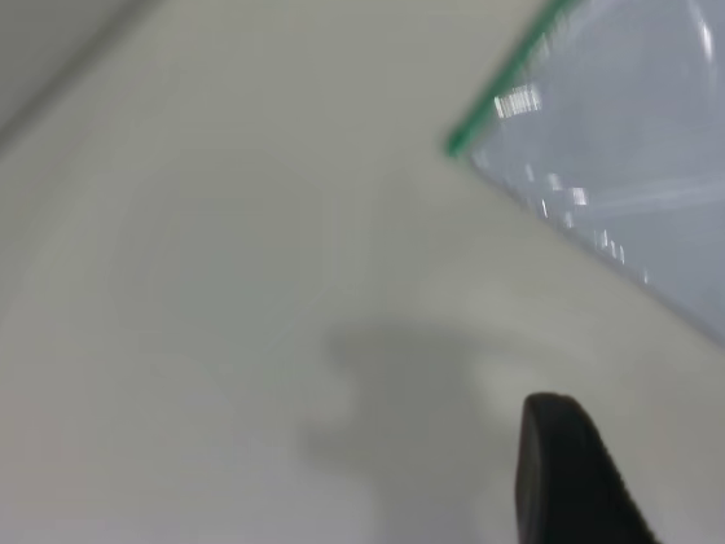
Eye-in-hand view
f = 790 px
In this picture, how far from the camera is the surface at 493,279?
0.564m
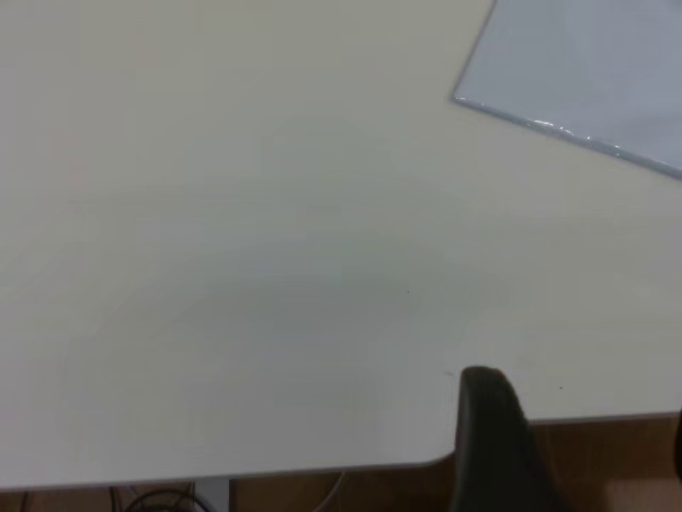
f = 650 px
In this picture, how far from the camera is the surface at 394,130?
0.572m
